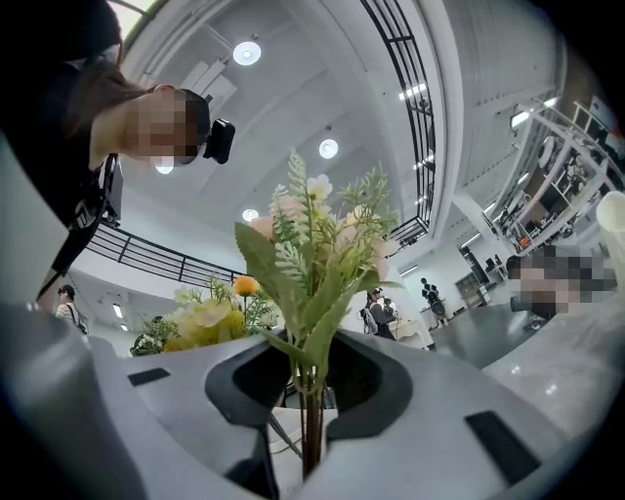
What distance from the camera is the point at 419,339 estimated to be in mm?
2076

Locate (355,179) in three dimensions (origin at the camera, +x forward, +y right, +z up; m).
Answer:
(5.202, 1.641, 2.900)

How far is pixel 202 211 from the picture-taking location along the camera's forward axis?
434.4cm

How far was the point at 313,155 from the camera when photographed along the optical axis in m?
4.19

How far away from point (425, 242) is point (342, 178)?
363.1cm

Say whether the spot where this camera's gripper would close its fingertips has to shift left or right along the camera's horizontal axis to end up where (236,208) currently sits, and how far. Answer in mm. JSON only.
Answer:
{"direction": "left", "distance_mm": 2731}

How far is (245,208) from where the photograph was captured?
194.41 inches

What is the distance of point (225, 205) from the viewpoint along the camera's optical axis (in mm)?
4555

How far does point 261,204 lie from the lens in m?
5.05

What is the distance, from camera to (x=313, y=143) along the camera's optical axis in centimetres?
384.6

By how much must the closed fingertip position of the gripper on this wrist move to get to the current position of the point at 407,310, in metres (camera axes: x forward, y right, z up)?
(2.492, 1.925, -1.079)

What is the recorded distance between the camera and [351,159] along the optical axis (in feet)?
14.82

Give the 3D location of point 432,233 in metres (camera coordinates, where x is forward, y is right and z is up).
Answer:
(3.662, 3.522, 0.610)

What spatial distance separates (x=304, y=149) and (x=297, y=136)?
0.47 meters

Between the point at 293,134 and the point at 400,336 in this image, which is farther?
the point at 293,134

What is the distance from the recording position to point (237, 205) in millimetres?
4740

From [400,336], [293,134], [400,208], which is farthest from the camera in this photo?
[400,208]

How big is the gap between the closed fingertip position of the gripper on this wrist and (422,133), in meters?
3.99

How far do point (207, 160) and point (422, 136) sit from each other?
210.22 inches

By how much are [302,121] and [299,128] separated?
0.685 feet

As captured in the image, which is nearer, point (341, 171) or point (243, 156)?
point (243, 156)

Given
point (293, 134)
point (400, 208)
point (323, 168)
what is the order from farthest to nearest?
point (400, 208) > point (323, 168) > point (293, 134)

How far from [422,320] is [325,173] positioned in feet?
16.83

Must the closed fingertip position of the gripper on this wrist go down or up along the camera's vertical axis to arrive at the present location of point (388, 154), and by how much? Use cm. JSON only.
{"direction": "up", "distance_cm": 358.7}

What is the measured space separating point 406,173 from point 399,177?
0.32 m

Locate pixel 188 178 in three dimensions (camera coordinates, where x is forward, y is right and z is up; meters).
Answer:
(3.371, -3.752, 2.303)

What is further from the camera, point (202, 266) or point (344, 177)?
point (344, 177)
